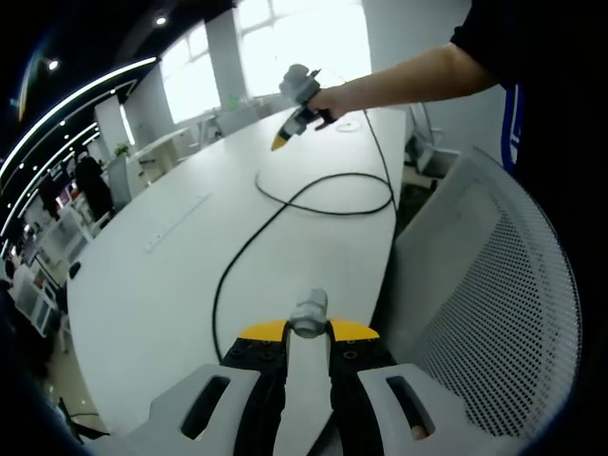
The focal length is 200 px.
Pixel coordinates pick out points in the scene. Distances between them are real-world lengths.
### What's the spatial distance between the spot at pixel <453, 119> and the spot at pixel <317, 356>? Use a full sentence.
As the crow flies, the spot at pixel <453, 119> to the spot at pixel <317, 356> is 229.7 cm.

### What's the spatial distance between the spot at pixel <137, 283> and the spot at pixel <152, 129>? Use a full sentence.
As the crow flies, the spot at pixel <137, 283> to the spot at pixel <152, 129> is 556.7 cm.

### What's the spatial distance between the spot at pixel <174, 332> and the spot at pixel <472, 162>? Use a full sentence.
As the crow flies, the spot at pixel <174, 332> to the spot at pixel <472, 162> is 54.2 cm.

### What's the range from the camera to the spot at pixel <472, 162>? Use a full sentence.
Looking through the camera, the spot at pixel <472, 162> is about 18.8 cm away.

### Which has more distance from the camera: the spot at pixel <171, 97> or the spot at pixel <152, 129>? Use a full sentence.
Of the spot at pixel <152, 129> and the spot at pixel <171, 97>, the one farther from the camera is the spot at pixel <152, 129>.

### Along the viewing direction, how far away is the spot at pixel <317, 356>? Use a full sentence.
Seen from the camera, the spot at pixel <317, 356> lies at a depth of 23.8 cm.

